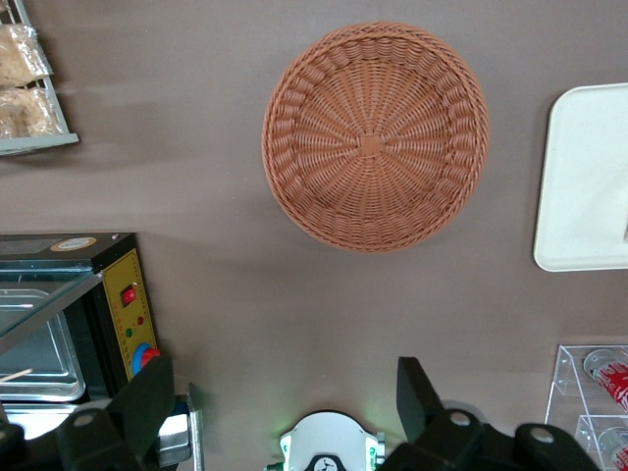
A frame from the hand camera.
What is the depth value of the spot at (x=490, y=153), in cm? 54.1
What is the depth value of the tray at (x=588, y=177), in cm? 54.1
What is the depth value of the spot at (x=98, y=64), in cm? 53.6
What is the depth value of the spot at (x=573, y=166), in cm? 53.8
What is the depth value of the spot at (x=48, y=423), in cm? 60.5
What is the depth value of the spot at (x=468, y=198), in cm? 51.0
